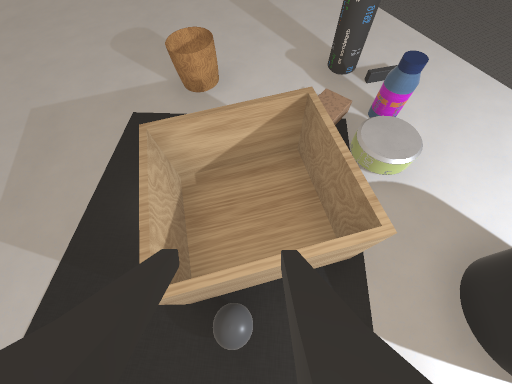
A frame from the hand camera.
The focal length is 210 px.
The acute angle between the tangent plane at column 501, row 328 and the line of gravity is 4 degrees.
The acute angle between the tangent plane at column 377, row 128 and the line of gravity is 90 degrees.
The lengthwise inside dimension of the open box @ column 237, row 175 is 17.7cm.
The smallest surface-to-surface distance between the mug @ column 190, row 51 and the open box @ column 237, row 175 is 17.2cm.
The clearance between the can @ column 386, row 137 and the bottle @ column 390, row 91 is 1.8cm.
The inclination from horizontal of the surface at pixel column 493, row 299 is 87 degrees.
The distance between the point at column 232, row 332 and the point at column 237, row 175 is 18.8cm.
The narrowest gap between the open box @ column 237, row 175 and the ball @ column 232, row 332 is 1.1cm.
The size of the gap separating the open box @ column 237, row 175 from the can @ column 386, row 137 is 6.6cm.
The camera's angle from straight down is 27 degrees.
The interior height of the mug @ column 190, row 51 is 6.8cm.
